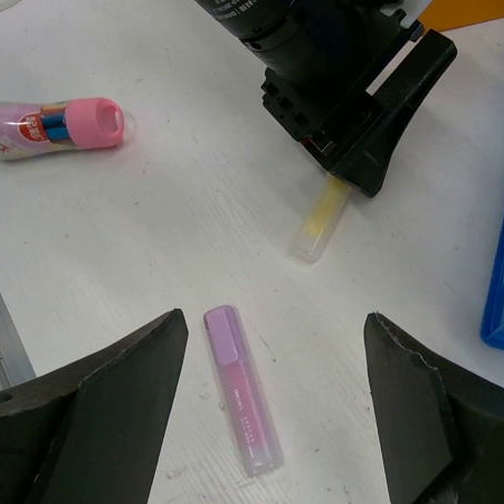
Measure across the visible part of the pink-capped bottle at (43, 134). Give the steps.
Real size ≈ 4.0 cm
Endpoints: (42, 105), (45, 152)
Size in the image = √((45 − 42)² + (152 − 105)²) = 47 px
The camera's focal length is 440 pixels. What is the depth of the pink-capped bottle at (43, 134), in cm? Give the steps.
Depth = focal length × real size / size in the image = 440 × 4.0 / 47 = 37.4 cm
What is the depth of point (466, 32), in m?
0.41
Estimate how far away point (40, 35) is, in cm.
47.9
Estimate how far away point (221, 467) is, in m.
0.29
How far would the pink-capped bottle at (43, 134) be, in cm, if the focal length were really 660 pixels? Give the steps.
Depth = focal length × real size / size in the image = 660 × 4.0 / 47 = 56.2 cm
